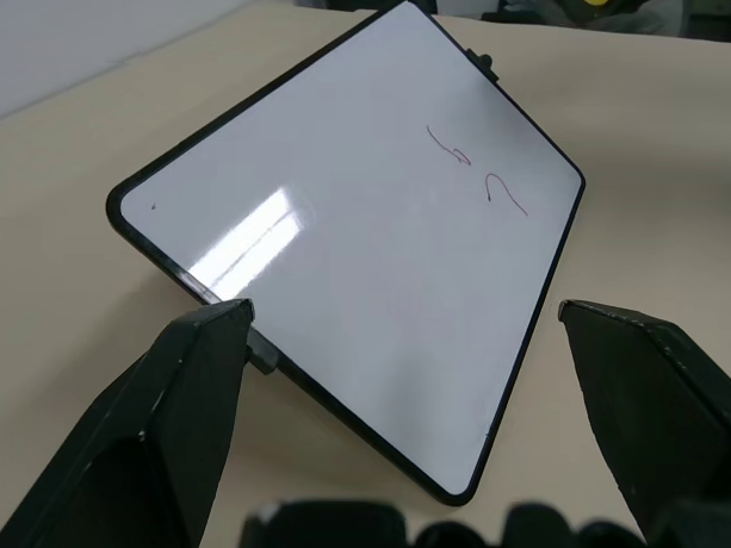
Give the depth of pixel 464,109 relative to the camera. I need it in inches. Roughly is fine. 12 in.
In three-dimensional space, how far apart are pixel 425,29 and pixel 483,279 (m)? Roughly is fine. 0.18 m.
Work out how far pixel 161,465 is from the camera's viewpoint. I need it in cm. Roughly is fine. 6 cm.
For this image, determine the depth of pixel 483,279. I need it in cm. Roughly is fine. 28 cm.
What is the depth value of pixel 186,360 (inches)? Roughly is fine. 3 in.
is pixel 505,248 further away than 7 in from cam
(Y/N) Y.
